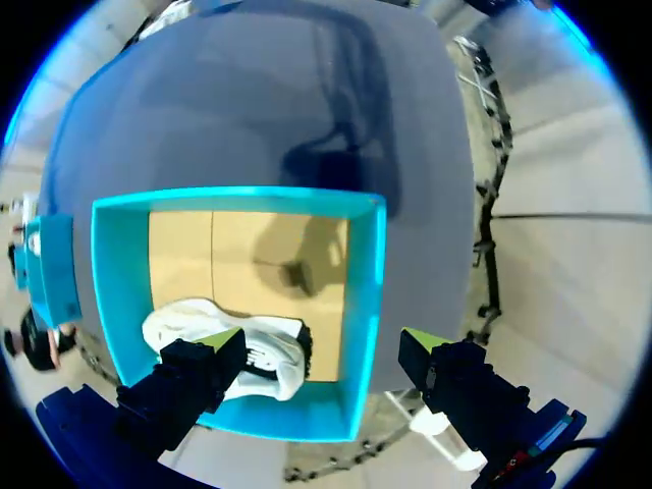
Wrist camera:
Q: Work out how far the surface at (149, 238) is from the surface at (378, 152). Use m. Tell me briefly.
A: Between the surface at (149, 238) and the surface at (378, 152), the distance is 0.430 m.
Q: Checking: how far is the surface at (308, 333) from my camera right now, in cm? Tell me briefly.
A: The camera is separated from the surface at (308, 333) by 32.2 cm.
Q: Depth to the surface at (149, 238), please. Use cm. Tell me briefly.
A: From the viewpoint of this photo, the surface at (149, 238) is 29.9 cm away.
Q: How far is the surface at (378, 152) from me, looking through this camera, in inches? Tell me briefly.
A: The z-distance from the camera to the surface at (378, 152) is 12.3 in.
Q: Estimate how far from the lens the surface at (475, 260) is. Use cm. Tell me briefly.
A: From the viewpoint of this photo, the surface at (475, 260) is 114.5 cm away.
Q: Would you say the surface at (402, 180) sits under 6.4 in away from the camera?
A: No.
